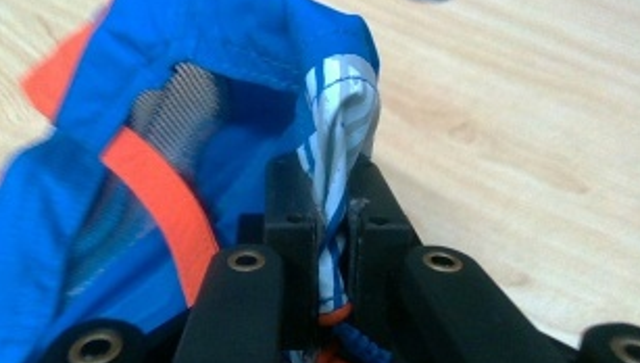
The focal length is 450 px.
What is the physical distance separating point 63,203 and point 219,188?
0.064m

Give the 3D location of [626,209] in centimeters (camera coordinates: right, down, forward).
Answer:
(13.5, 1.2, 21.6)

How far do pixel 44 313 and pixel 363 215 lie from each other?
10.9 centimetres

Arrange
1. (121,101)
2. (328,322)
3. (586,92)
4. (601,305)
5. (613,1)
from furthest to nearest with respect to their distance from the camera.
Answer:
(613,1) > (586,92) > (601,305) > (121,101) > (328,322)

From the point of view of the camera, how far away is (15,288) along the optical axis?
136 mm

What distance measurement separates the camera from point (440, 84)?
0.799 ft

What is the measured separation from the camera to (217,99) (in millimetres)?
128

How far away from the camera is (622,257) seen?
202 millimetres

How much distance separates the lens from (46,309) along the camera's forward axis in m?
0.131

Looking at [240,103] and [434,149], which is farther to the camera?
[434,149]

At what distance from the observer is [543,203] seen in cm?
21.2

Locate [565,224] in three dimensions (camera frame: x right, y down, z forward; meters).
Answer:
(0.105, 0.018, 0.207)

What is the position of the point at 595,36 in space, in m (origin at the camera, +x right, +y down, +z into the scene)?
(0.160, -0.085, 0.281)

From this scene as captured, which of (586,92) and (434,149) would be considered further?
(586,92)

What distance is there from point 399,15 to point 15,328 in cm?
24.3

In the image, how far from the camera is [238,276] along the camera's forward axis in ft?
0.220

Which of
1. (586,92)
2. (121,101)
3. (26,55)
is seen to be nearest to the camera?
(121,101)

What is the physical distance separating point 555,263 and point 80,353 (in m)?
0.190

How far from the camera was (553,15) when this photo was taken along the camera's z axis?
28.7cm

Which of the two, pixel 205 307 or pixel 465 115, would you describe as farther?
pixel 465 115

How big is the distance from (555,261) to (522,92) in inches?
3.73

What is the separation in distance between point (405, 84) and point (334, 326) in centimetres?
17.8

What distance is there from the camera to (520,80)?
25.3cm
